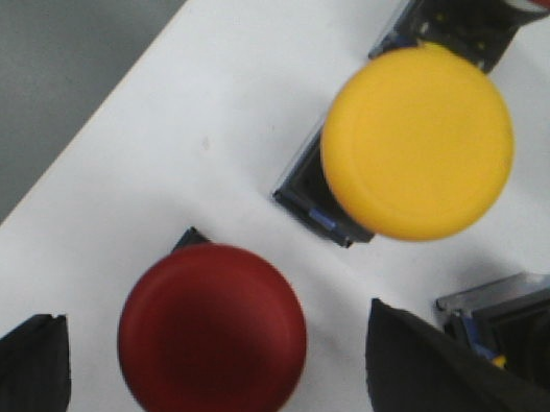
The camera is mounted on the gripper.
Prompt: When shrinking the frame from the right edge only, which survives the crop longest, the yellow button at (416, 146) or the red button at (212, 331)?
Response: The red button

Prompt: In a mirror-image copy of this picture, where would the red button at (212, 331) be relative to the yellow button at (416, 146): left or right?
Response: Right

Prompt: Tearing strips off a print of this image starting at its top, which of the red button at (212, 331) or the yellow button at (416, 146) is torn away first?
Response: The yellow button

